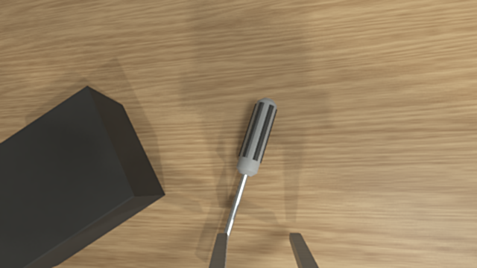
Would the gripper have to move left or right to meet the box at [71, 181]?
Left.
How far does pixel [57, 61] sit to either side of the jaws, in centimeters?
17.8 centimeters to the left.
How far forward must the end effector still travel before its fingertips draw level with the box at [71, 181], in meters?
0.008 meters.
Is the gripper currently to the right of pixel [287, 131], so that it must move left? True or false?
False.
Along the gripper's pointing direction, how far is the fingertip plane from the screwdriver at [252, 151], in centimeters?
1.9 centimeters.
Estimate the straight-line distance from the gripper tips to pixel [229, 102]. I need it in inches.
3.6 inches.
